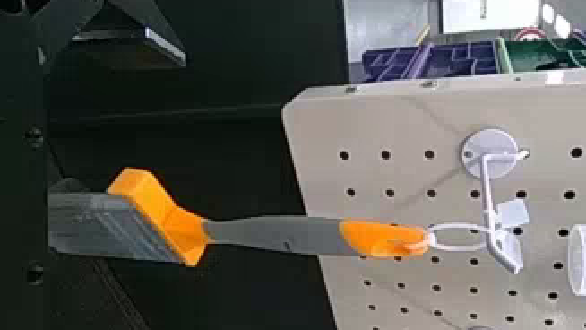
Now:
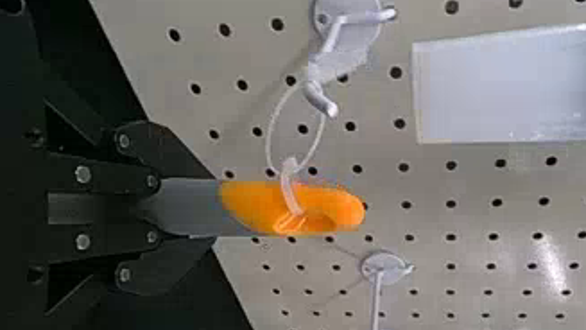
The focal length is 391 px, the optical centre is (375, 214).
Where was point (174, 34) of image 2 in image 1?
[344, 155]
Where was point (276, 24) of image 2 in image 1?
[428, 154]
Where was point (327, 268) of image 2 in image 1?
out of view
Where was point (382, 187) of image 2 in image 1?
[493, 277]
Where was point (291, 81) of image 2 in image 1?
[432, 194]
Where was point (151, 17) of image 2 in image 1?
[329, 142]
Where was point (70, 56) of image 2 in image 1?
[251, 158]
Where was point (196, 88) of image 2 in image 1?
[351, 192]
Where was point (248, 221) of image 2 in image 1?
moved
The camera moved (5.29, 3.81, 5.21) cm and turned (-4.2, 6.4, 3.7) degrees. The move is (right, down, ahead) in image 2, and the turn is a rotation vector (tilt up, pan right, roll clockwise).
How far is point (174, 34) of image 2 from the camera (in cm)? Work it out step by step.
Same point in image 1: (344, 155)
Lens distortion: small
Corrected for the turn = (344, 155) rotated by (4.2, -6.4, -3.7) degrees = (294, 128)
Shift in x = 294 − 174 = 120 px
Pixels from centre = 294 − 375 = -81 px
Depth = (focal length × move right − pixels from centre × move ahead) ÷ shift = (391 × 5.29 − (-81) × 5.21) ÷ 120 = (2068.39 − (-422.01)) ÷ 120 = 2490.4 ÷ 120 = 20.8 cm
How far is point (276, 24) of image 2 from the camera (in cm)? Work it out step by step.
Same point in image 1: (428, 154)
Lens distortion: small
Corrected for the turn = (428, 154) rotated by (4.2, -6.4, -3.7) degrees = (380, 123)
Shift in x = 380 − 276 = 104 px
Pixels from centre = 380 − 375 = 5 px
Depth = (focal length × move right − pixels from centre × move ahead) ÷ shift = (391 × 5.29 − 5 × 5.21) ÷ 104 = (2068.39 − 26.05) ÷ 104 = 2042.34 ÷ 104 = 19.6 cm
